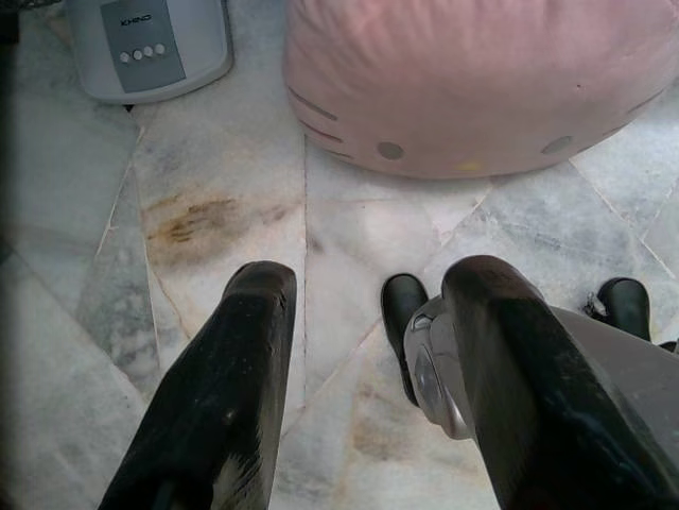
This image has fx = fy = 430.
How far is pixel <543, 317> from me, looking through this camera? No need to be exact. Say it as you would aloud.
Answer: seven centimetres
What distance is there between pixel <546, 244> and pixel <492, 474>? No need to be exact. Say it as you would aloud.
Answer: sixty centimetres
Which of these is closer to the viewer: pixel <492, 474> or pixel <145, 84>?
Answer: pixel <492, 474>
